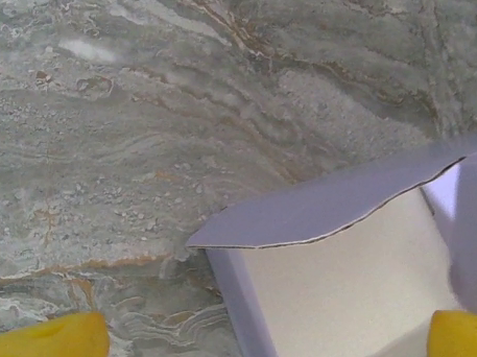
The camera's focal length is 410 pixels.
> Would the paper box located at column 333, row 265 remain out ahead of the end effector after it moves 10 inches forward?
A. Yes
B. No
B.
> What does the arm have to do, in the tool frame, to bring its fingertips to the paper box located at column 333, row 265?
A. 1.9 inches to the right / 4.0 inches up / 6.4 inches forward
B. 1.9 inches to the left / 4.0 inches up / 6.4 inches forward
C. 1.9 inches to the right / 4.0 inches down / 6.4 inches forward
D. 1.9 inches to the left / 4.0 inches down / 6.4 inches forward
C.
